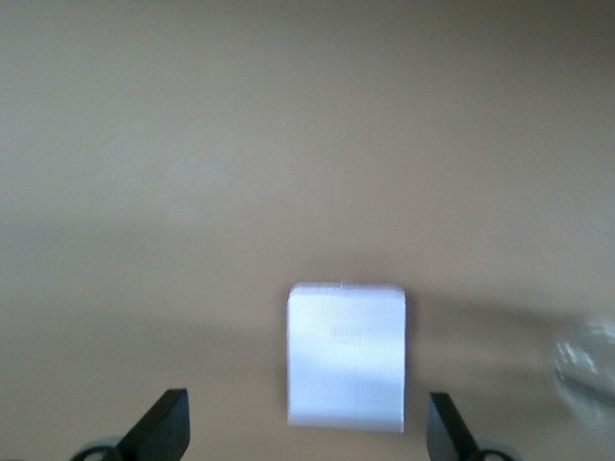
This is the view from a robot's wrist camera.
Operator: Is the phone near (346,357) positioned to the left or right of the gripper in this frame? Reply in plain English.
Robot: To bring the tool in line with the phone near (346,357), nudge it right.
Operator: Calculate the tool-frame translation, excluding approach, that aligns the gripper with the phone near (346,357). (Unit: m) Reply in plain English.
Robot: The in-plane displacement from the gripper axis to the phone near (346,357) amounts to 0.017 metres to the right and 0.020 metres down.
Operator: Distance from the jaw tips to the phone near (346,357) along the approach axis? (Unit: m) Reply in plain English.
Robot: The forward offset of the phone near (346,357) from the gripper's fingertips along the approach axis is 0.101 metres.
